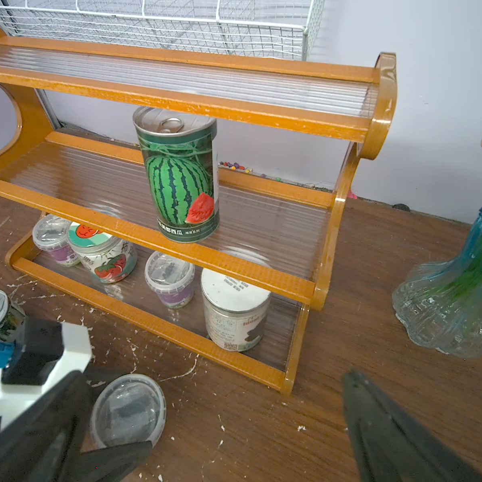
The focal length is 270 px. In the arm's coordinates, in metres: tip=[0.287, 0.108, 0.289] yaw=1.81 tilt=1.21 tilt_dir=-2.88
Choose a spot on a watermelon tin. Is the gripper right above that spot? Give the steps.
Watermelon tin: pixel (176, 136)
Spot straight below the gripper: (224, 468)
Gap right in the picture ≈ -0.031 m
Gap up in the picture ≈ 0.173 m
Picture right, in the arm's axes = (cos(yaw), sin(yaw)) = (cos(1.81), sin(1.81)) = (-0.237, 0.972)
Picture up, in the arm's axes = (-sin(yaw), cos(yaw)) = (-0.972, -0.237)
Move = gap right × picture right + gap up × picture up = -0.031 × (-0.237, 0.972) + 0.173 × (-0.972, -0.237) = (-0.161, -0.071) m
Target = tip + move = (0.287, 0.108) + (-0.161, -0.071) = (0.126, 0.037) m
Length of the move = √((-0.161)² + (-0.071)²) = 0.176 m
Lined up (within 0.02 m)? 0.176 ≥ 0.02, so no
